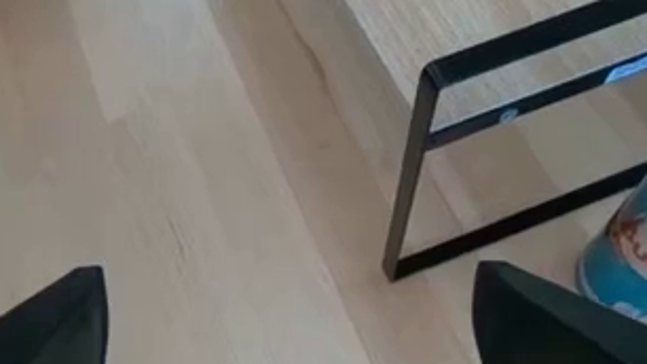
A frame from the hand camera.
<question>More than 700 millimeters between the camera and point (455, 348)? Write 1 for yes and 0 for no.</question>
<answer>0</answer>
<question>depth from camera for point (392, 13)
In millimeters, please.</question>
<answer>289</answer>
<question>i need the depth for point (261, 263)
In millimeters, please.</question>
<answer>392</answer>
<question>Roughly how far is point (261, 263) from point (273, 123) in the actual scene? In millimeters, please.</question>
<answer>95</answer>
